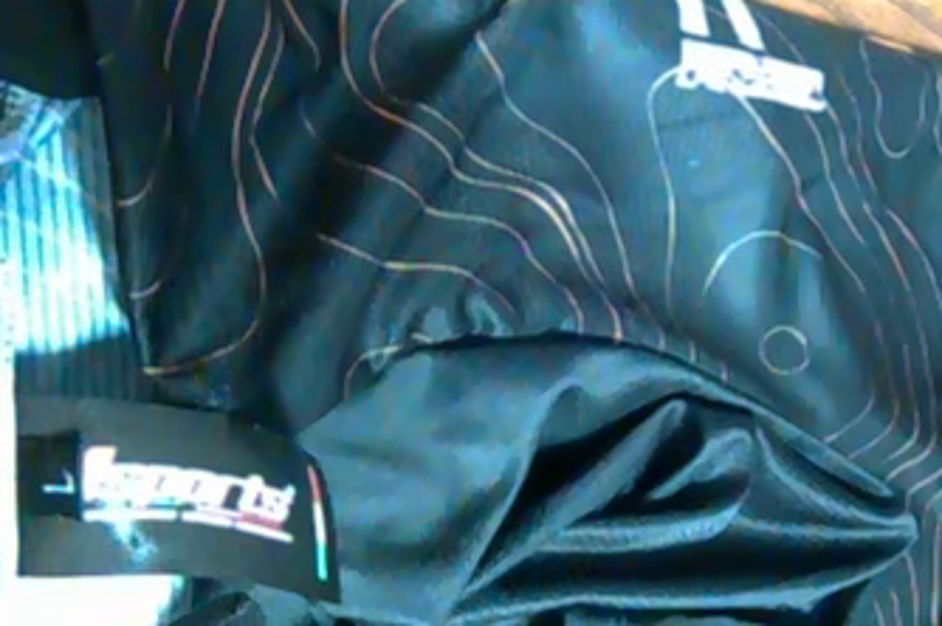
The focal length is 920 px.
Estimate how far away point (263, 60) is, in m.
0.148
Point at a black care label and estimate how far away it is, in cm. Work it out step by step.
Pixel: (167, 492)
Edge pixels: (17, 483), (331, 510)
Size in pixels = sqrt((331 - 17)**2 + (510 - 483)**2) = 315 px
True size ~ 4.4 cm
Distance = focal length * true size / size in pixels = 920 * 4.4 / 315 = 12.9 cm
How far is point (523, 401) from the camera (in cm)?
17.4
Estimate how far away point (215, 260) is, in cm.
13.9
